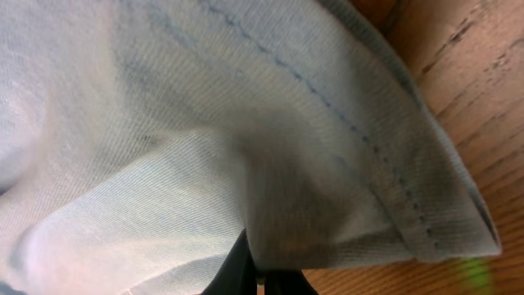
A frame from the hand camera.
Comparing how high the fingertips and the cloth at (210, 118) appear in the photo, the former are lower.
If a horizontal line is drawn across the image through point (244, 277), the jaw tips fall above it.
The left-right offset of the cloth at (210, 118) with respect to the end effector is 0.014 meters left.
